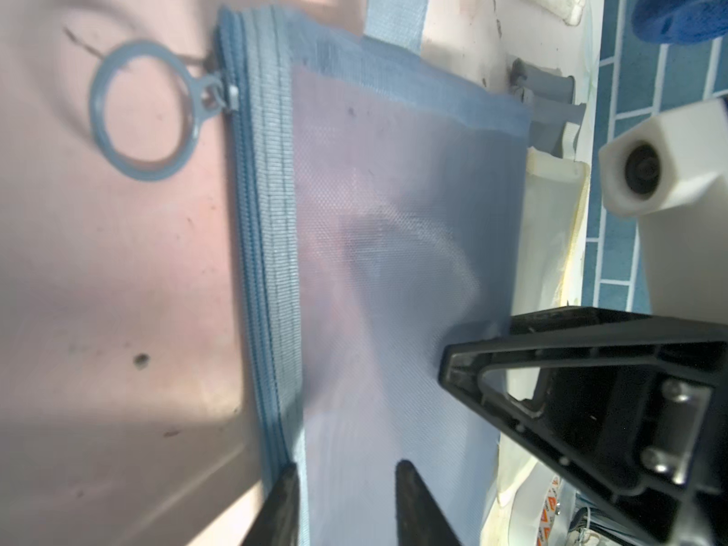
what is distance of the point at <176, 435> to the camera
3.0 in
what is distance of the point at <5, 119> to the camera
2.1 in
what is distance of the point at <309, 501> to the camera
4.3 in
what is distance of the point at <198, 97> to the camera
2.9 in
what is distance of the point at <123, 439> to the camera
2.6 in
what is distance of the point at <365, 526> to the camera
5.3 in
